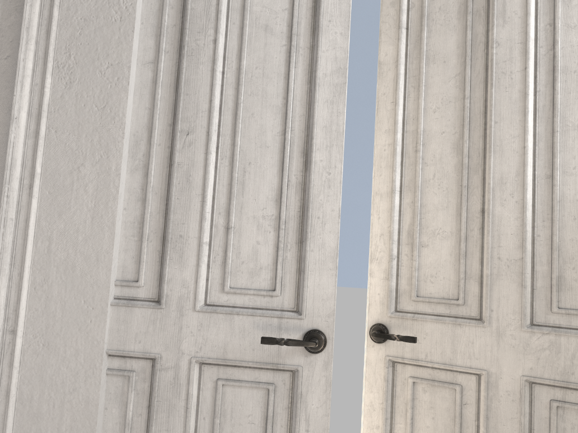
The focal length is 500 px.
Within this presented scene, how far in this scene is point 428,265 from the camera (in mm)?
1966

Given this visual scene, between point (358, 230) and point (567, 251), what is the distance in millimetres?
41154

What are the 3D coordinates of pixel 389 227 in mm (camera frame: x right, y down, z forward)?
(409, 27, 2041)

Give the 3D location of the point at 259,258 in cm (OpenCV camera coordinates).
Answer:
(-10, 13, 174)

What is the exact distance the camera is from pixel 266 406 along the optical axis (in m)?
1.69

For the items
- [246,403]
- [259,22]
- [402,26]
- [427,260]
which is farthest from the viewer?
[402,26]

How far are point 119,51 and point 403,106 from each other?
3.74 feet

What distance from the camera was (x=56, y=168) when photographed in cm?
182

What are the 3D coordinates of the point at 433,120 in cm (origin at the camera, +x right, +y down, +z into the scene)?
(59, -41, 202)

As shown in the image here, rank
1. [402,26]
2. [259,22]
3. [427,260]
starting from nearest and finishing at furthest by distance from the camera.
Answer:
[259,22], [427,260], [402,26]

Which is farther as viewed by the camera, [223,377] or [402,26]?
[402,26]

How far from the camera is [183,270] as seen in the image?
1745 mm

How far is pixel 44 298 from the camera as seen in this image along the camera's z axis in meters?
1.77

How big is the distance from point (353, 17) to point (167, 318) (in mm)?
39253

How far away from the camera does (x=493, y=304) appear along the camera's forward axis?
181 centimetres

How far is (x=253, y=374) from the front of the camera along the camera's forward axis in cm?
170

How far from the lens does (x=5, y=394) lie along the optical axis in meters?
1.75

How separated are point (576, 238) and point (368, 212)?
41.1m

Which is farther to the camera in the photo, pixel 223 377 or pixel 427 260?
pixel 427 260

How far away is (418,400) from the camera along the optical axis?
75.8 inches

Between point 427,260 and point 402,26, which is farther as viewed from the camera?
point 402,26

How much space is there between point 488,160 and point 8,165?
176 cm

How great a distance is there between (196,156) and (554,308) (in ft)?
4.45
